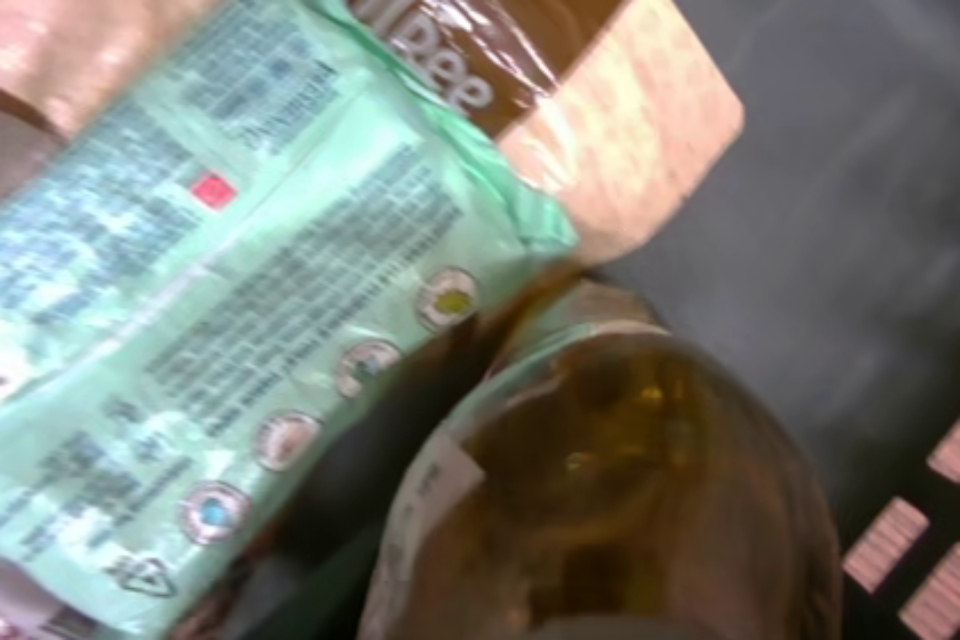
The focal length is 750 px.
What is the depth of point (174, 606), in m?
0.14
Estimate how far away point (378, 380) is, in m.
0.14
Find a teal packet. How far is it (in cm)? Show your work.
Location: (120, 355)
Endpoints: (61, 154), (313, 459)
Size in pixels = sqrt((313 - 61)^2 + (459 - 154)^2) = 396 px
Physical size: about 6.8 cm
Depth = focal length * physical size / size in pixels = 750 * 6.8 / 396 = 12.9 cm
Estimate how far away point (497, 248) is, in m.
0.14
